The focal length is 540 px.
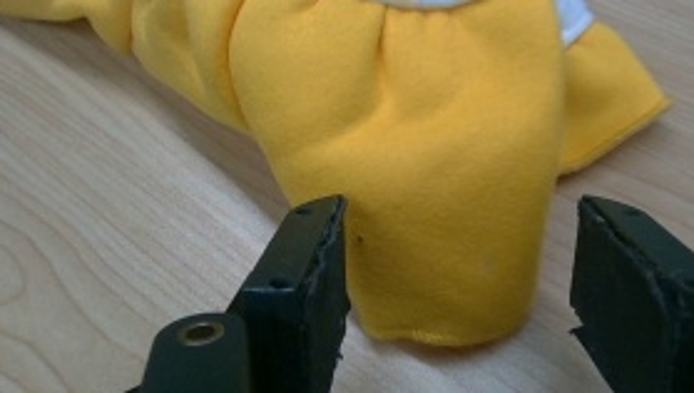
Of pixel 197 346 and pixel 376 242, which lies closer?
pixel 197 346

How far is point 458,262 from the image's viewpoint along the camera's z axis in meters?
0.093

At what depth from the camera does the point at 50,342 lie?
5.38 inches

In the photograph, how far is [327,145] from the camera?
0.100 m

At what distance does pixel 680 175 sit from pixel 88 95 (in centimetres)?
17.9

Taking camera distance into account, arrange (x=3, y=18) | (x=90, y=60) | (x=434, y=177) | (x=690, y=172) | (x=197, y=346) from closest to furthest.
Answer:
(x=197, y=346) < (x=434, y=177) < (x=690, y=172) < (x=90, y=60) < (x=3, y=18)

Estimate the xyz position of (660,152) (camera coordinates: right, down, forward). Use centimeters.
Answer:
(8.5, -1.2, 13.7)

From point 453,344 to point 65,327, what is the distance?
0.307 ft

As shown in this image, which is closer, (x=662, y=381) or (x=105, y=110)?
(x=662, y=381)

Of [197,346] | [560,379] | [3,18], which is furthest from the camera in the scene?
[3,18]

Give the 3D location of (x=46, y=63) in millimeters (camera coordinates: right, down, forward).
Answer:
(-101, -45, 197)

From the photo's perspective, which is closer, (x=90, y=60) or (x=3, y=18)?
(x=90, y=60)

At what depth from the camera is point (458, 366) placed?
0.116 meters

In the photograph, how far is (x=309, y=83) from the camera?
9.9cm

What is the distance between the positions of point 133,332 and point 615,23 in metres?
0.167

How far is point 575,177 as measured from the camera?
0.137 m

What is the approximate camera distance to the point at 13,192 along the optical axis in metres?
0.165

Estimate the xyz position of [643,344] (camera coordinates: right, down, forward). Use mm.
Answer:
(42, 21, 72)

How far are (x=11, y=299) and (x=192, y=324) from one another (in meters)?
0.099

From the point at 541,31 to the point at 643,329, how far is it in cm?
5.8

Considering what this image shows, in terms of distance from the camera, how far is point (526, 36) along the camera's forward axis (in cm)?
9.7

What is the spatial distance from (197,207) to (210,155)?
0.018m

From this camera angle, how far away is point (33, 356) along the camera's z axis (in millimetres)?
135
